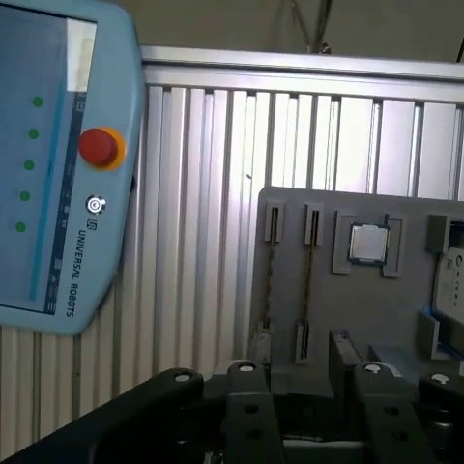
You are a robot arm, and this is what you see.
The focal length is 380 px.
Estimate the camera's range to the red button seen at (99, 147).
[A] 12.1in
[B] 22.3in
A
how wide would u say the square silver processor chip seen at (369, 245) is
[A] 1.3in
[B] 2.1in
A
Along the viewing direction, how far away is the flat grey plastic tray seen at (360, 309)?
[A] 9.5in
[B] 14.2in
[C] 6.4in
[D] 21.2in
B
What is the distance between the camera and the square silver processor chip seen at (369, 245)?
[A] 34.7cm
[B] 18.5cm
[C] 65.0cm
A
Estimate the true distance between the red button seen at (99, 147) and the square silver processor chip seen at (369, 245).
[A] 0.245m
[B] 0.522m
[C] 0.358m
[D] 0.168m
A
